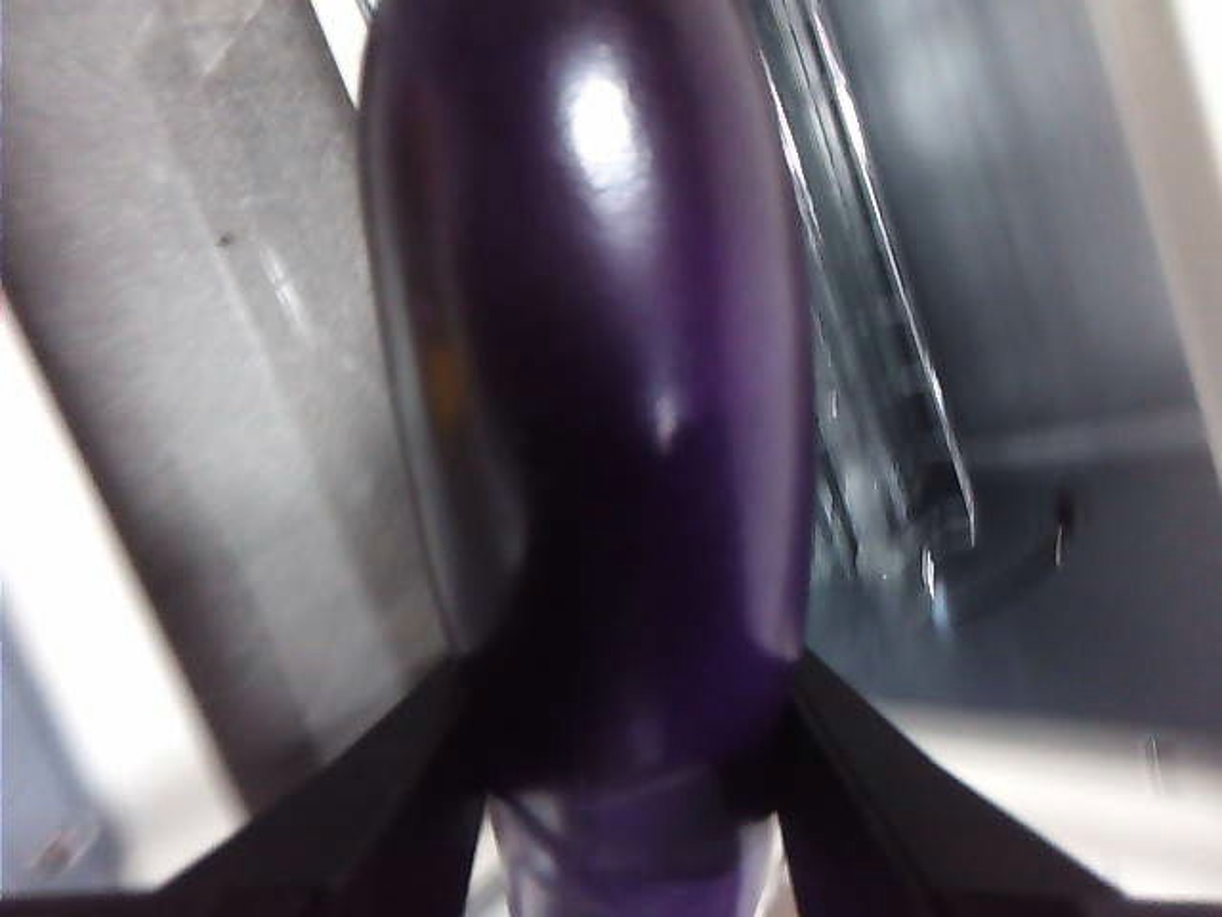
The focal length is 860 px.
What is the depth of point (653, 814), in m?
0.097
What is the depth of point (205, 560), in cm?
21.1
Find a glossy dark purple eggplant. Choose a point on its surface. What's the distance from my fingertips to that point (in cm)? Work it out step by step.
Where the fingertips would meet: at (633, 662), depth: about 12.3 cm
Glossy dark purple eggplant: at (583, 228), depth: about 7.4 cm
Forward = object depth - fingertip depth = 7.4 - 12.3 = -4.9 cm
Right of the fingertips: about -0.5 cm
Down from the fingertips: about -4.9 cm
Distance = sqrt(forward^2 + right^2 + down^2) = sqrt((-4.9)^2 + (-0.5)^2 + (-4.9)^2) = 6.9 cm
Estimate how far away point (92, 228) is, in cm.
20.5
